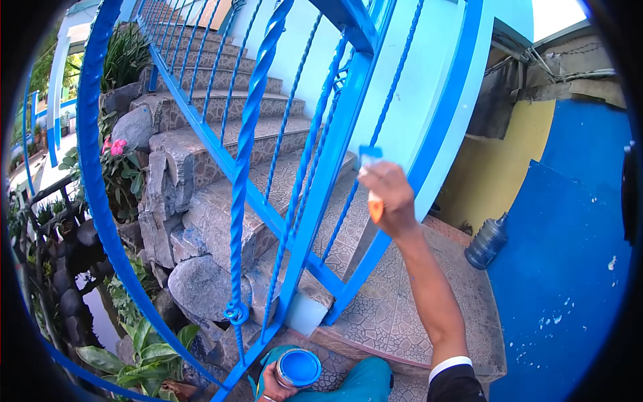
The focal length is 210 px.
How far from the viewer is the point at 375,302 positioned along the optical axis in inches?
33.70

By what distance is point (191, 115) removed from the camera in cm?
60.6

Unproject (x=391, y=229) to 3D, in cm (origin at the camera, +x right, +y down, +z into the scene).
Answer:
(11.4, 6.0, 33.3)

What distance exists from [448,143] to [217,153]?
1.589 meters

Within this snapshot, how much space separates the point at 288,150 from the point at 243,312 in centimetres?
108.9

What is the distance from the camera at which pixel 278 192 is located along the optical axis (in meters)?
0.847

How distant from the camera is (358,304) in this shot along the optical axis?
32.38 inches

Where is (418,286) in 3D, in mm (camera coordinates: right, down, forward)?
(176, 170, 325)

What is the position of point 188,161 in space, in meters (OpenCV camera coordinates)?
(-0.466, -0.115, 0.590)

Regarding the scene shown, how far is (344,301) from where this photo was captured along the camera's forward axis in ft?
2.011

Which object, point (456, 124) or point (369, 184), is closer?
point (369, 184)

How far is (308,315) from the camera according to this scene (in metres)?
0.666

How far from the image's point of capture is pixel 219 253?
1.974 ft

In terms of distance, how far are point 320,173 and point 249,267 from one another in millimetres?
451

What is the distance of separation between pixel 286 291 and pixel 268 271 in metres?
0.118

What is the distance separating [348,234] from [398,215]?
708 millimetres

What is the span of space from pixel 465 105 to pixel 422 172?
56.66 inches

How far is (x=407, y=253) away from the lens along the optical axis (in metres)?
0.335

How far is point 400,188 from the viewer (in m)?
0.320
